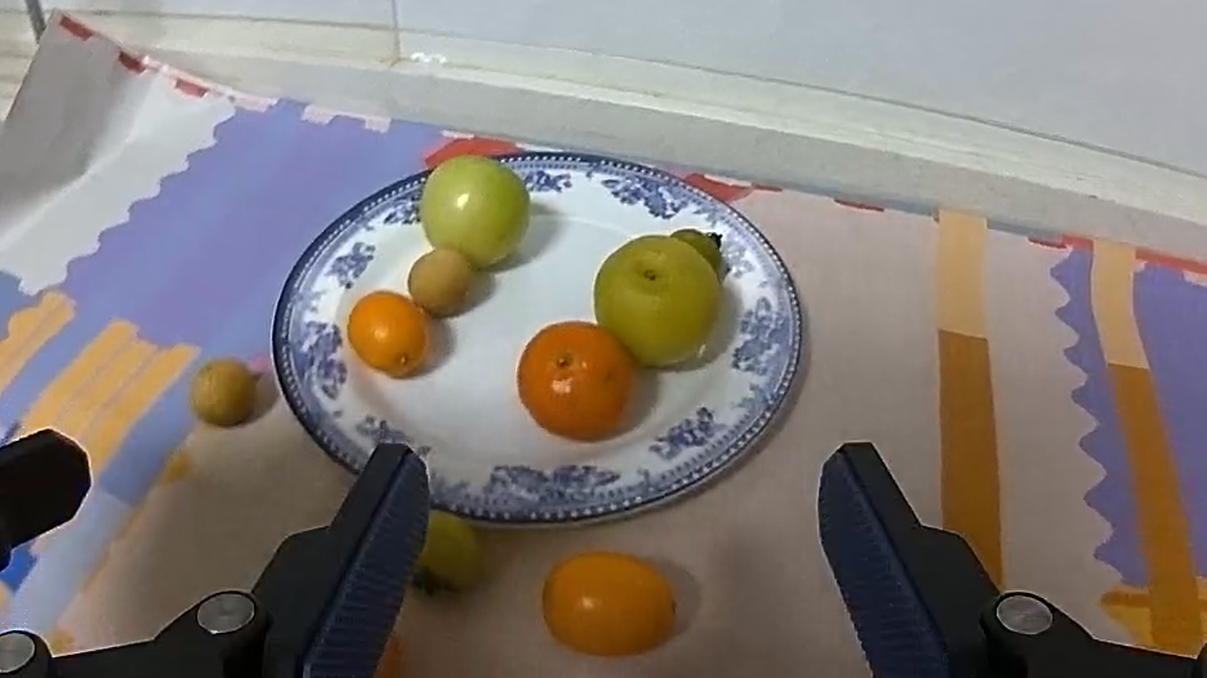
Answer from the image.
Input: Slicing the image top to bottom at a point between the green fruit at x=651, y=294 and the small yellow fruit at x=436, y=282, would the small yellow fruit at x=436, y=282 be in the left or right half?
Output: left
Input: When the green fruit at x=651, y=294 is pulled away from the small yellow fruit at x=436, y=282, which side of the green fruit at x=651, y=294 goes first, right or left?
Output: right
